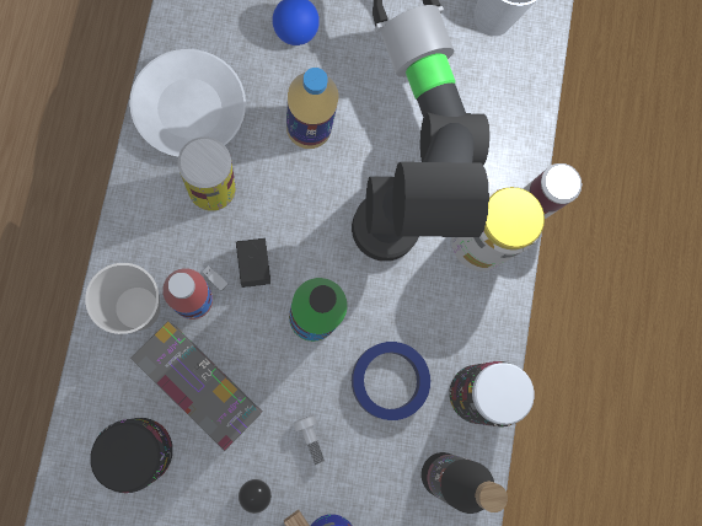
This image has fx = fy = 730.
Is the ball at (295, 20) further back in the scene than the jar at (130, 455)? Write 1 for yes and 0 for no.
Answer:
1
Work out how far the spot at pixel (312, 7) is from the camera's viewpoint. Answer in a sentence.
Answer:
Its depth is about 103.1 cm.
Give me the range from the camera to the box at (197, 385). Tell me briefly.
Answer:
Roughly 88.8 cm from the viewpoint.
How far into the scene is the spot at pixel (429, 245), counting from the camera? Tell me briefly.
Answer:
Looks like 104.6 cm.
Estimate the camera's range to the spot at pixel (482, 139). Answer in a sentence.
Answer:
I'd estimate 95.9 cm.
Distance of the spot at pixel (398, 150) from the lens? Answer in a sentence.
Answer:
The camera is 106.7 cm from the spot at pixel (398, 150).
